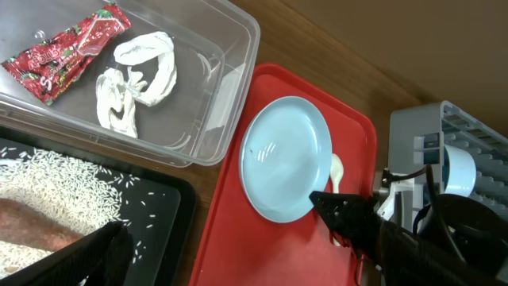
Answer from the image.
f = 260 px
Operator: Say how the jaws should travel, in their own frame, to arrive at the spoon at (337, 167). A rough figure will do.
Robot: In the end effector's own frame, reaching the spoon at (337, 167) takes a move of 6 inches to the right, 7 inches down and 13 inches forward.
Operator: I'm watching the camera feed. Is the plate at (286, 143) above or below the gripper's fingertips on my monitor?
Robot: The plate at (286, 143) appears above the gripper's fingertips in the picture.
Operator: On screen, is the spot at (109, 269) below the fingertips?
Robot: Yes.
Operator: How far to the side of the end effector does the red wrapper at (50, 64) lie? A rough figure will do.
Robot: 9 inches to the left or so.
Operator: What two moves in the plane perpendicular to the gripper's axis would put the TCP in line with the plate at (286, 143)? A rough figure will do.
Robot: It's 2 inches to the right and 4 inches down in the gripper's frame.
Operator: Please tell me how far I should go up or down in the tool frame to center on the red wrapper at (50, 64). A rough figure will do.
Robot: 1 inch up in the tool frame.
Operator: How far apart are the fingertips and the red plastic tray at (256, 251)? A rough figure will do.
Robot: About 12 inches straight-line.
